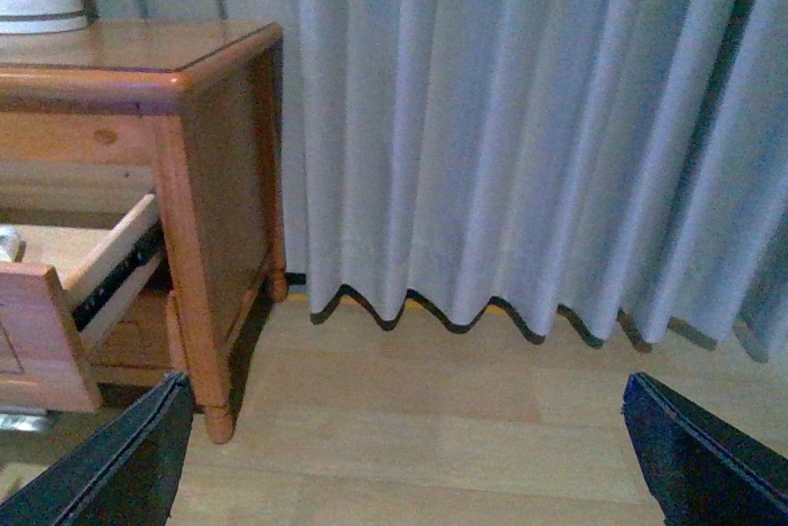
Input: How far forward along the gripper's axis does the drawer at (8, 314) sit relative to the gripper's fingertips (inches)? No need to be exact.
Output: approx. 10 in
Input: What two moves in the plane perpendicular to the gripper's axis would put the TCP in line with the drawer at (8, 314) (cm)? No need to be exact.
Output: 27 cm to the left; 15 cm down
